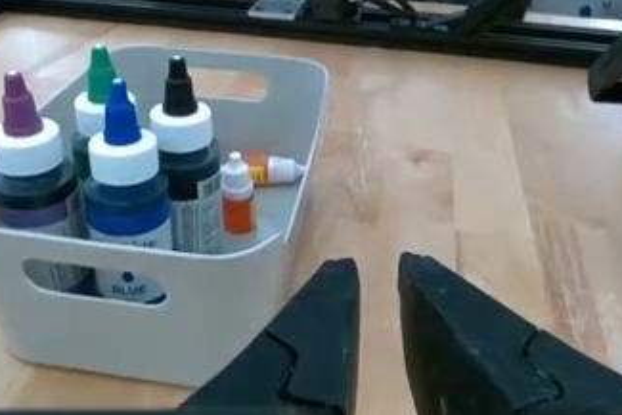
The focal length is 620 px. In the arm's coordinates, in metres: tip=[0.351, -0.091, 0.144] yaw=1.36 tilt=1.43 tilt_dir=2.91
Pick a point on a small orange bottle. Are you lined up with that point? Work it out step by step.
Small orange bottle: at (238, 192)
Going straight down, the gripper lands: below the picture
Offset right in the picture ~ -0.042 m
Offset up in the picture ~ 0.208 m
Picture right, in the arm's axes = (cos(yaw), sin(yaw)) = (cos(1.36), sin(1.36)) = (0.209, 0.978)
Picture up, in the arm's axes = (-sin(yaw), cos(yaw)) = (-0.978, 0.209)
Move = offset right * picture right + offset up * picture up = -0.042 * (0.209, 0.978) + 0.208 * (-0.978, 0.209) = (-0.212, 0.002) m
New position = tip + move = (0.351, -0.091) + (-0.212, 0.002) = (0.139, -0.089) m
Length of the move = sqrt((-0.212)**2 + 0.002**2) = 0.212 m
Lined up (within 0.02 m)? 0.212 >= 0.02, so no
